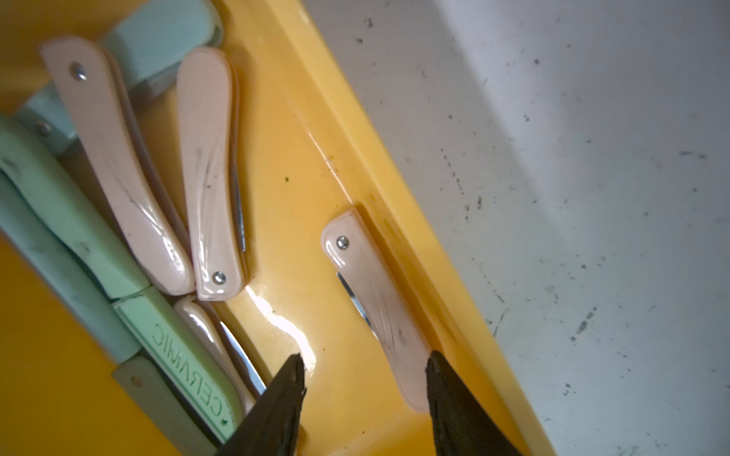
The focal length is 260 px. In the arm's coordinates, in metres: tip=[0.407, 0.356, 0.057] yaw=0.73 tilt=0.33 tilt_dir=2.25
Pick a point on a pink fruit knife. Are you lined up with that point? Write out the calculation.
Pink fruit knife: pixel (375, 300)
Where the gripper would land: (361, 323)
Gap right in the picture ≈ 0.006 m
Gap up in the picture ≈ 0.015 m
Picture right, in the arm's axes = (cos(yaw), sin(yaw)) = (cos(0.73), sin(0.73)) = (0.745, 0.667)
Picture up, in the arm's axes = (-sin(yaw), cos(yaw)) = (-0.667, 0.745)
Move = gap right * picture right + gap up * picture up = 0.006 * (0.745, 0.667) + 0.015 * (-0.667, 0.745) = (-0.006, 0.015) m
Target = tip + move = (0.407, 0.356) + (-0.006, 0.015) = (0.401, 0.371) m
Length of the move = sqrt((-0.006)^2 + 0.015^2) = 0.016 m
Lined up (within 0.02 m)? 0.016 < 0.02, so yes
